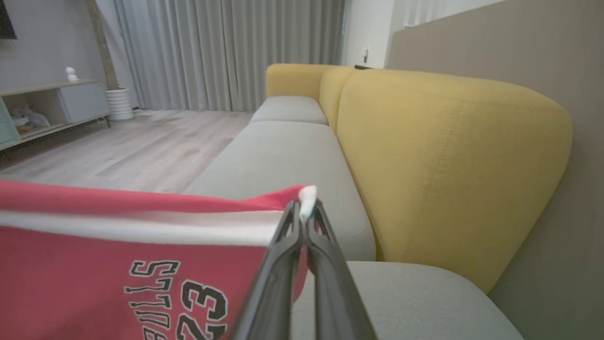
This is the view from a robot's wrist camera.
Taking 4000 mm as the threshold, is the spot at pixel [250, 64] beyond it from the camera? No
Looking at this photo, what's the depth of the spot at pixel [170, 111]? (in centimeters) Roughly 330.4 cm
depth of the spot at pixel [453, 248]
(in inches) Roughly 20.5 in
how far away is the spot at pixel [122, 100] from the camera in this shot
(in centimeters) Roughly 265.2 cm
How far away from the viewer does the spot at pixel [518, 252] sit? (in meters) Roughly 0.542 m
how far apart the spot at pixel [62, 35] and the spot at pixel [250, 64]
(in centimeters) Roughly 196.9 cm
